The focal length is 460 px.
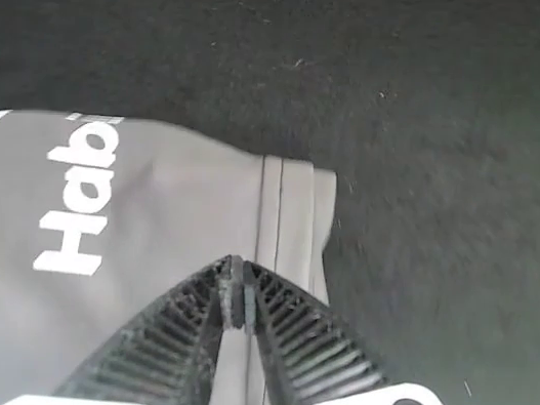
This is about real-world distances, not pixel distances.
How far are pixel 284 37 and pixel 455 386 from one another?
0.159 meters

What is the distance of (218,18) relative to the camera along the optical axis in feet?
0.637

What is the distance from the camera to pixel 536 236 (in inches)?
7.75

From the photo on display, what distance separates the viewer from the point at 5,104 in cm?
18.6

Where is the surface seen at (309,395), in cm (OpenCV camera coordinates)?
(0.6, 3.0, 7.3)

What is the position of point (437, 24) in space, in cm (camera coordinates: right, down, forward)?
(7.1, -7.6, 19.9)

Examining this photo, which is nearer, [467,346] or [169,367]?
[169,367]

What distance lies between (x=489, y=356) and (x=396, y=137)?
9.6 centimetres

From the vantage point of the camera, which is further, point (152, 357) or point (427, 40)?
point (427, 40)

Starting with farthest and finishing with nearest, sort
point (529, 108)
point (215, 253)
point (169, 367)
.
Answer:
1. point (529, 108)
2. point (215, 253)
3. point (169, 367)

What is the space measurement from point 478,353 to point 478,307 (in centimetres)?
1.8

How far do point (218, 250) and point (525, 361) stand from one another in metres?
0.135

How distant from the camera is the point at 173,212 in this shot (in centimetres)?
15.9

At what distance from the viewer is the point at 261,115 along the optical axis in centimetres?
19.2

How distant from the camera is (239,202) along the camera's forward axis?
160 millimetres

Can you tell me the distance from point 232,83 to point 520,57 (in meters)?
0.124

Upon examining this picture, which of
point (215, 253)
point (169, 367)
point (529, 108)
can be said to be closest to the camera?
point (169, 367)

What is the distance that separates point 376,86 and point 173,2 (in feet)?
0.303

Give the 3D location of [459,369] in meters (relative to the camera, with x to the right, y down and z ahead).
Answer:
(0.076, 0.067, 0.192)

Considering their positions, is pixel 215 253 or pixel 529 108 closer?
pixel 215 253

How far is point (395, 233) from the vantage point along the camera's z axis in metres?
0.193

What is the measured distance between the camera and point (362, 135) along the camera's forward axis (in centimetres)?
19.5

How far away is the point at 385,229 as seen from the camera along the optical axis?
193mm
